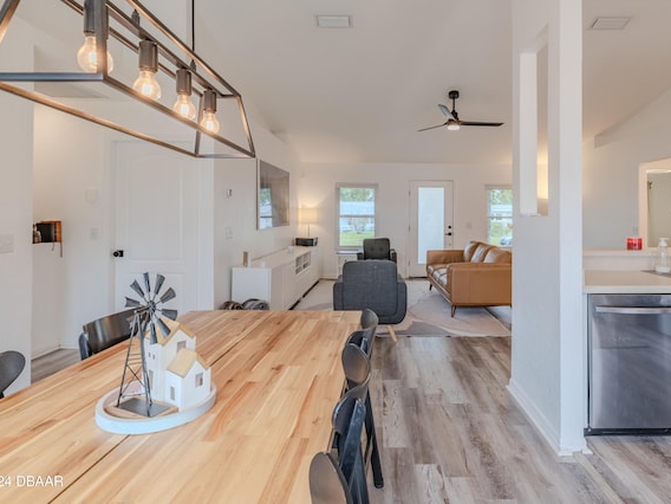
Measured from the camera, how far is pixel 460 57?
15.3ft

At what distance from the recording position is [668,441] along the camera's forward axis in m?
2.29

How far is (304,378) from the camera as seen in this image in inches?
57.1

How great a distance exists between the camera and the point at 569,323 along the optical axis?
221 cm

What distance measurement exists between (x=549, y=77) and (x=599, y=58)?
317 cm

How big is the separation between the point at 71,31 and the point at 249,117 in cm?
218

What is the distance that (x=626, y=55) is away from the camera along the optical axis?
4587mm

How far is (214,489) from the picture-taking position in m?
0.82

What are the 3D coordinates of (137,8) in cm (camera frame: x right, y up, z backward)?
(-62, 76, -130)

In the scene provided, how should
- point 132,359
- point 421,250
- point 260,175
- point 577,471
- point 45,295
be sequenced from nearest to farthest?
point 132,359
point 577,471
point 45,295
point 260,175
point 421,250

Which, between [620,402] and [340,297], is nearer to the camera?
[620,402]

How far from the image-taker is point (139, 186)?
4.10 metres

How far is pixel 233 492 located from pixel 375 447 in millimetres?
1330

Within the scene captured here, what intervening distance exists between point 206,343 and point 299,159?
6.81 m

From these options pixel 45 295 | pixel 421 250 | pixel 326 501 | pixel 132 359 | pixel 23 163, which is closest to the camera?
pixel 326 501

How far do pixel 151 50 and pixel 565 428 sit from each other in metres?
2.62

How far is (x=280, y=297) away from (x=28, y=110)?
115 inches

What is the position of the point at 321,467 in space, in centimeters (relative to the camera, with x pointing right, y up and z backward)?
(-3, -41, -78)

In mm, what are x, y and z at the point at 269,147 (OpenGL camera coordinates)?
(-937, 1501, -5897)

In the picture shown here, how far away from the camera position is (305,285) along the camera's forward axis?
22.3 ft

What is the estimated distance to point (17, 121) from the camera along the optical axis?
269 centimetres

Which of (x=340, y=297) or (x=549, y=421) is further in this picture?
(x=340, y=297)

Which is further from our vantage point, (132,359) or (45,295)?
(45,295)
